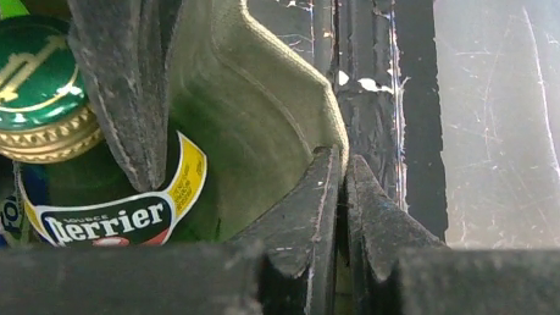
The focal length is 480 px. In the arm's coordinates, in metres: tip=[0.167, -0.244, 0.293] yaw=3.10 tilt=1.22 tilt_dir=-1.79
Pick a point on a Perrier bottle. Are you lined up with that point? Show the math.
Perrier bottle: pixel (28, 105)
Spot straight below the gripper: (197, 222)
Offset right in the picture: about -0.079 m
Offset up in the picture: about -0.002 m
Picture right, in the arm's axes = (cos(yaw), sin(yaw)) = (cos(3.10), sin(3.10)) = (-0.999, 0.042)
Picture up, in the arm's axes = (-sin(yaw), cos(yaw)) = (-0.042, -0.999)
Move = offset right * picture right + offset up * picture up = -0.079 * (-0.999, 0.042) + (-0.002) * (-0.042, -0.999) = (0.079, -0.001) m
New position = tip + move = (0.167, -0.244) + (0.079, -0.001) = (0.246, -0.245) m
Distance to move = sqrt(0.079^2 + (-0.001)^2) = 0.079 m
Lined up (within 0.02 m)? 0.079 >= 0.02, so no
